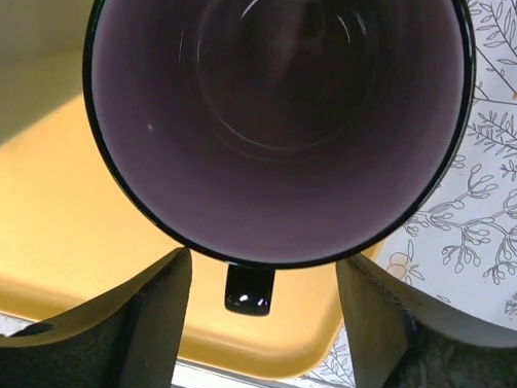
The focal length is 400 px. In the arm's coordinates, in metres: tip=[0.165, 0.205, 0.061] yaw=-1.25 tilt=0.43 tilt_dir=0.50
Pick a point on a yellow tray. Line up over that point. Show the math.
Yellow tray: pixel (52, 236)
Spot straight below the gripper: (263, 257)
Offset right in the image ≈ -0.120 m
Offset up in the image ≈ -0.026 m, after correcting for the viewing angle (in raw pixels, the point is above the landing spot)
Image right, in the arm's axes = (cos(yaw), sin(yaw)) = (cos(-1.25), sin(-1.25)) = (0.315, -0.949)
Image up, in the arm's axes = (-sin(yaw), cos(yaw)) = (0.949, 0.315)
Move = offset right · image right + offset up · image up = -0.120 · (0.315, -0.949) + (-0.026) · (0.949, 0.315) = (-0.062, 0.106) m
Goal = tip + move = (0.165, 0.205) + (-0.062, 0.106) = (0.103, 0.311) m
Length of the move = √((-0.062)² + 0.106²) = 0.123 m
Lined up already (within 0.02 m)? 0.123 ≥ 0.02, so no
